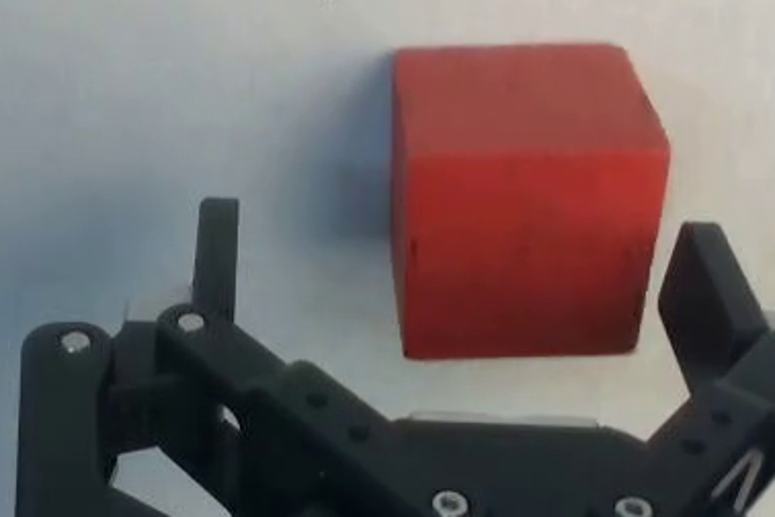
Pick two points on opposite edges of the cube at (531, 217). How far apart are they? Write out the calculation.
Actual size: about 6.7 cm
Endpoints: (531, 46), (531, 355)
Size in the image = 355 - 46 = 309 px
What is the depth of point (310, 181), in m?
0.292
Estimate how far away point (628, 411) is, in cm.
33.7
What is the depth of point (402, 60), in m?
0.268
